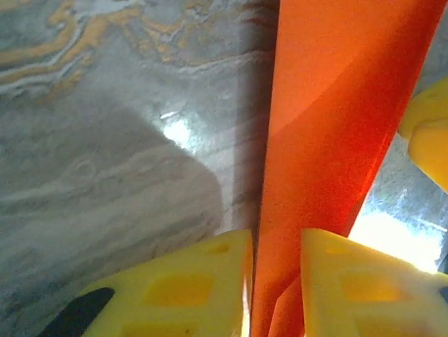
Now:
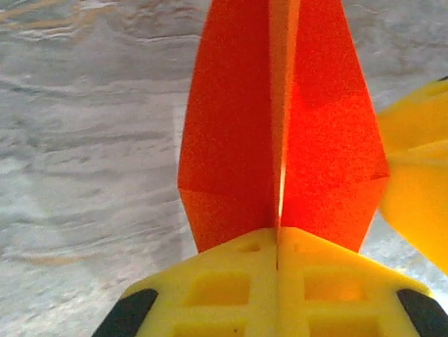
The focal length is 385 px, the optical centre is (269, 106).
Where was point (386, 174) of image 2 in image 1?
moved
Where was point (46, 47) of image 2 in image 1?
[1, 111]
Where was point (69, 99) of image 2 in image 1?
[56, 205]
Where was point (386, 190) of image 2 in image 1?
moved
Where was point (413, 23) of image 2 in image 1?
out of view
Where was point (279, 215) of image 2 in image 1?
moved
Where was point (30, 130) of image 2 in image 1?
out of view
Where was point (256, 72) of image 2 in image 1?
moved
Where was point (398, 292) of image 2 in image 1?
on the gripper
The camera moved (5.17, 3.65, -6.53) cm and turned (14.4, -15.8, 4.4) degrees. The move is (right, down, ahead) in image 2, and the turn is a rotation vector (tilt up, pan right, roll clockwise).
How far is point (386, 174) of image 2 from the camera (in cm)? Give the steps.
Same point in image 1: it moved, so can't triangulate
Estimated depth ~ 9.2 cm
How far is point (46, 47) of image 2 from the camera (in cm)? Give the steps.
Same point in image 1: (1, 111)
Lens distortion: too large to triangulate
Estimated depth ~ 12.4 cm
